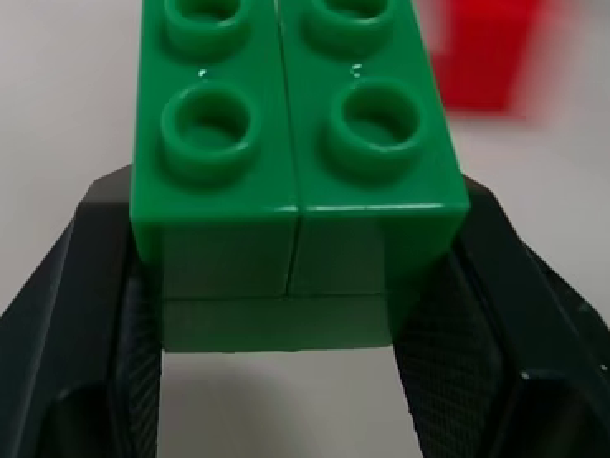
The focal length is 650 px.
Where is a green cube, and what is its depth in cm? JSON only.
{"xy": [214, 182], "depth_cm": 6.7}
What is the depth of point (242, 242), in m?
0.070
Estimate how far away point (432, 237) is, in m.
0.069
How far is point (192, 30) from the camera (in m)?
0.075
